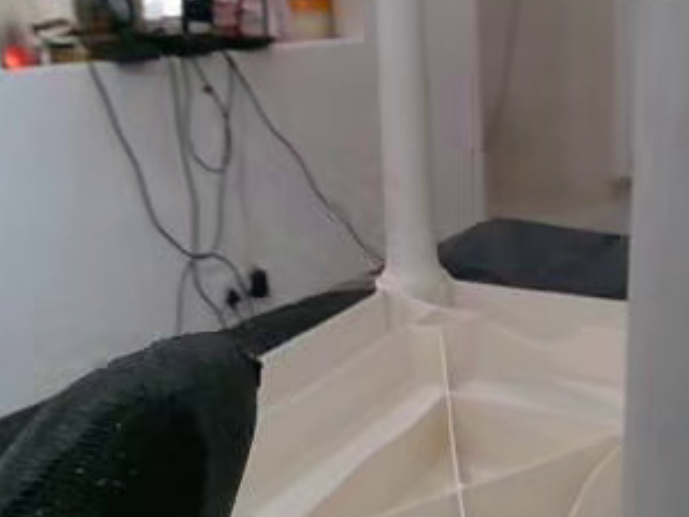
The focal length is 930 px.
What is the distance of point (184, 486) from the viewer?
0.271 ft

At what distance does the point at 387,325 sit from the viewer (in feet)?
1.748

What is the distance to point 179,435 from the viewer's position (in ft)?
0.273

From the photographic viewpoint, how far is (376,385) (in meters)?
0.472

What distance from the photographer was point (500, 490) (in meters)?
0.353

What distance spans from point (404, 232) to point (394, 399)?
0.139m

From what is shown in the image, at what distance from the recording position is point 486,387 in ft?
1.499

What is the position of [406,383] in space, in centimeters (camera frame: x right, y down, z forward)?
(3.2, 6.5, 47.6)

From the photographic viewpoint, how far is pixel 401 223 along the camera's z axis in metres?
0.573

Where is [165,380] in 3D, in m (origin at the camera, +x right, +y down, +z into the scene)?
(-0.016, 0.011, 0.086)

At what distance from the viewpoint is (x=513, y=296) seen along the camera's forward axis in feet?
1.706

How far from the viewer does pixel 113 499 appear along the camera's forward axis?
7.4cm

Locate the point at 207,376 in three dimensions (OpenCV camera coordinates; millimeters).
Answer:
(-13, 11, 90)
